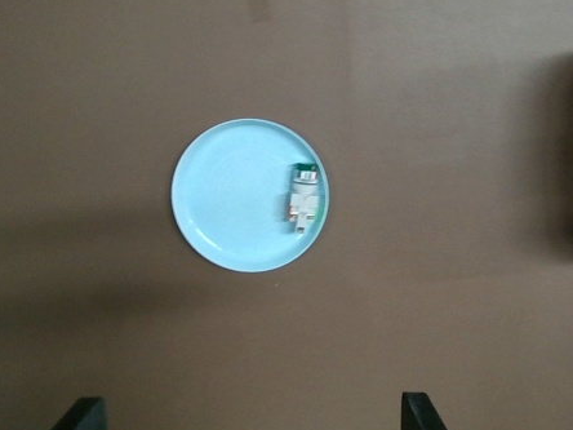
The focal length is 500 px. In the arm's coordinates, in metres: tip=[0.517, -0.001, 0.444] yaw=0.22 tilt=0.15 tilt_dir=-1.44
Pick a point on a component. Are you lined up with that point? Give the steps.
Component: at (303, 196)
Where the gripper would land: (284, 178)
Gap right in the picture ≈ 0.023 m
Gap up in the picture ≈ -0.016 m
Picture right, in the arm's axes = (cos(yaw), sin(yaw)) = (cos(0.22), sin(0.22)) = (0.976, 0.218)
Picture up, in the arm's axes = (-sin(yaw), cos(yaw)) = (-0.218, 0.976)
Move = gap right × picture right + gap up × picture up = 0.023 × (0.976, 0.218) + (-0.016) × (-0.218, 0.976) = (0.026, -0.011) m
New position = tip + move = (0.517, -0.001) + (0.026, -0.011) = (0.543, -0.012) m
Distance to move = √(0.026² + (-0.011)²) = 0.028 m
Lined up (within 0.02 m)? 0.028 ≥ 0.02, so no
